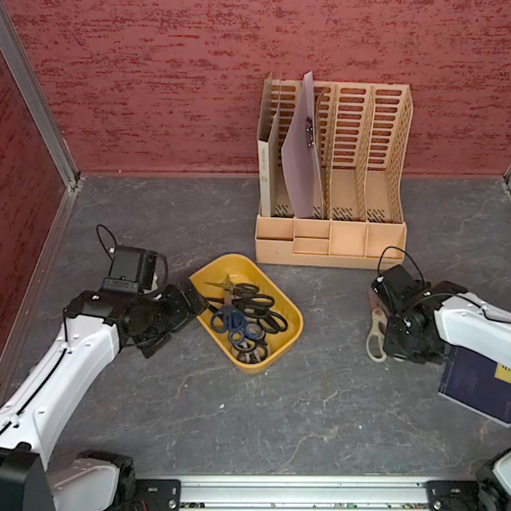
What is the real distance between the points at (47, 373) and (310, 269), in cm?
64.9
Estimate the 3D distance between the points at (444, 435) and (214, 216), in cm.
68.2
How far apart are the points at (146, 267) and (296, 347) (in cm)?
38.8
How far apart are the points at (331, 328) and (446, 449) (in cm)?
29.6
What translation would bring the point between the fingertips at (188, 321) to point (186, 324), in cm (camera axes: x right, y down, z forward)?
1.3, -1.5, -9.4
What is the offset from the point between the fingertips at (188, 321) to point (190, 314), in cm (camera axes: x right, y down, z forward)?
2.1, -3.4, -9.7
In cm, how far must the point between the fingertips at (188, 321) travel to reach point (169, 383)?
13.7
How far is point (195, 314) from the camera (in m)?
0.76
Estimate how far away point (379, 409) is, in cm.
86.0
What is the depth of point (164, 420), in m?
0.85
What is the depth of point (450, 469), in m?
0.80
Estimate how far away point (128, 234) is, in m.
1.11
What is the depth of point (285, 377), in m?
0.90
